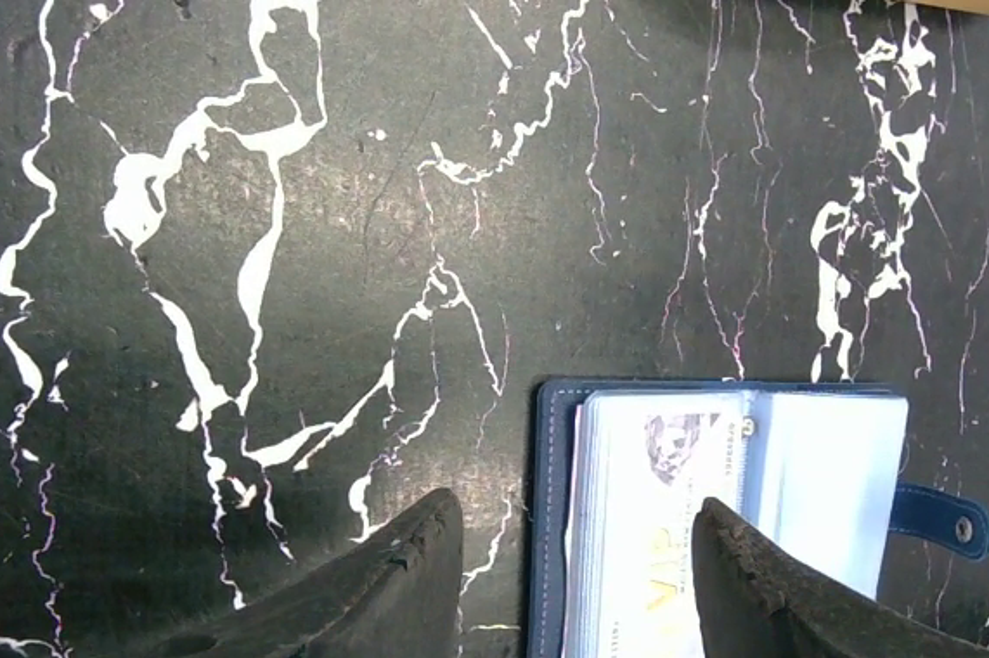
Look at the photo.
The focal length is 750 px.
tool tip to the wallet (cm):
13
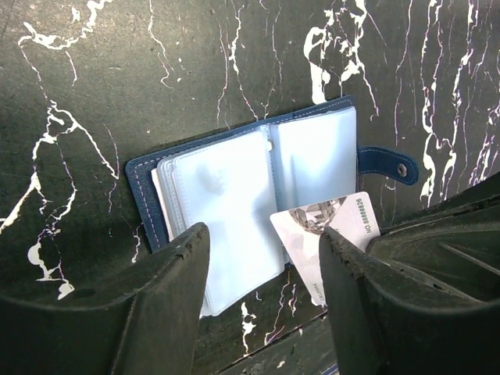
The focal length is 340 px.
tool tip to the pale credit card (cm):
5
